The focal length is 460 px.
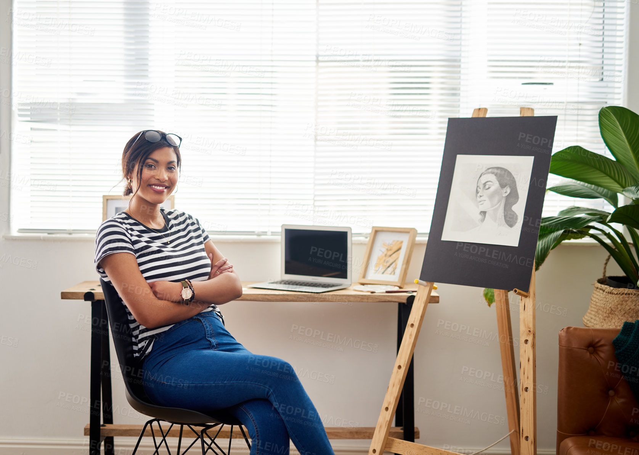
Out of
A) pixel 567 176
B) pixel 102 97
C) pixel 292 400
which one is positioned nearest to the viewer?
pixel 292 400

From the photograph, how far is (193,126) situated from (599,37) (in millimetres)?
2001

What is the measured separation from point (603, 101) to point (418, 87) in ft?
2.94

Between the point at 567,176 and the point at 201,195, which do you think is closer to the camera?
the point at 567,176

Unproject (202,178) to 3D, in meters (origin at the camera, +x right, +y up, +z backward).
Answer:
(-0.57, 0.24, -2.26)

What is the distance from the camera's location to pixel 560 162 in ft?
6.00

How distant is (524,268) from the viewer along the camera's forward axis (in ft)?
4.80

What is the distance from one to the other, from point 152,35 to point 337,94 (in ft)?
3.08

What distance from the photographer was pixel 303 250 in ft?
6.89

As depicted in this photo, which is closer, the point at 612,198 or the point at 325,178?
the point at 612,198

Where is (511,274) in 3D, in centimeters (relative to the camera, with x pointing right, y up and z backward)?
(61, -15, -147)

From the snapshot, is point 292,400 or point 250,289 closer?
point 292,400

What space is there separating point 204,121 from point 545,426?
86.6 inches

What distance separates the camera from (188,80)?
2.23 metres

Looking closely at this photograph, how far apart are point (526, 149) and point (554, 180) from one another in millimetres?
841

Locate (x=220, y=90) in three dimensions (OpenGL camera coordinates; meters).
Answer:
(-0.48, 0.66, -2.23)

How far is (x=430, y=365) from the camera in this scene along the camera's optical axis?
2.21m

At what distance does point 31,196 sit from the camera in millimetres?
2234

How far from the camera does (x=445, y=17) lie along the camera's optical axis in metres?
2.22

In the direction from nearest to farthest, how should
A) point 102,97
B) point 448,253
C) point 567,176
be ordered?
point 448,253, point 567,176, point 102,97

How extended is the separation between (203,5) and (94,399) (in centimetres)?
184

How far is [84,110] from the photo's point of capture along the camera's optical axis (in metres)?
2.23

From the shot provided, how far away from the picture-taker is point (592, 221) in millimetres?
1815
